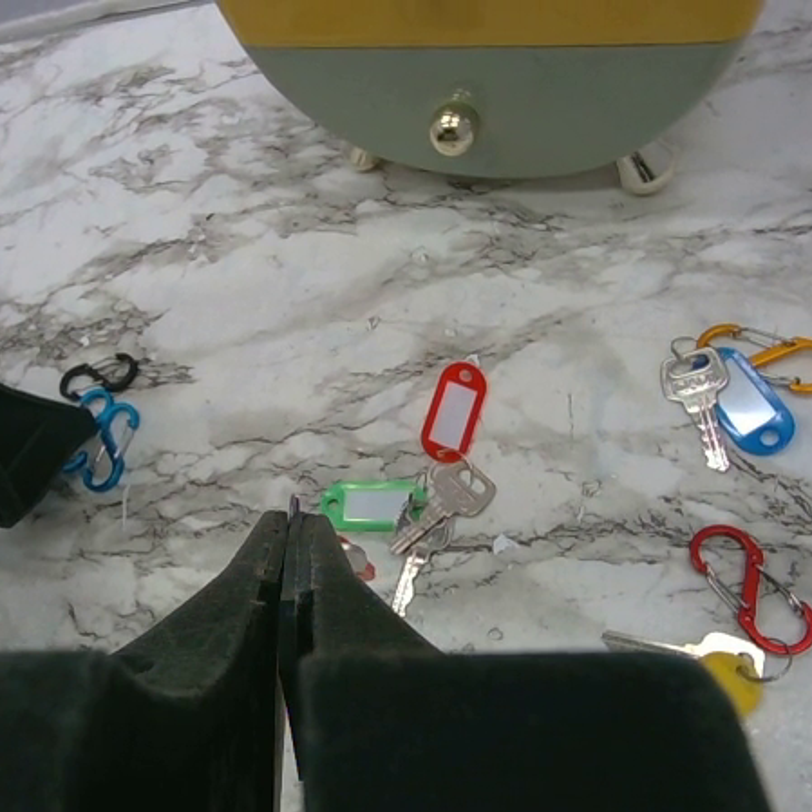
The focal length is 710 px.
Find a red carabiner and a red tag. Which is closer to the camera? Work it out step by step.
Red carabiner: at (742, 604), depth ≈ 25.4 cm
Red tag: at (456, 407), depth ≈ 32.3 cm
Depths: 25.4 < 32.3
Closer: red carabiner
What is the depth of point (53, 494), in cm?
39.1
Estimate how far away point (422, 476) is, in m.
0.320
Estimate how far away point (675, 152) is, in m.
0.335
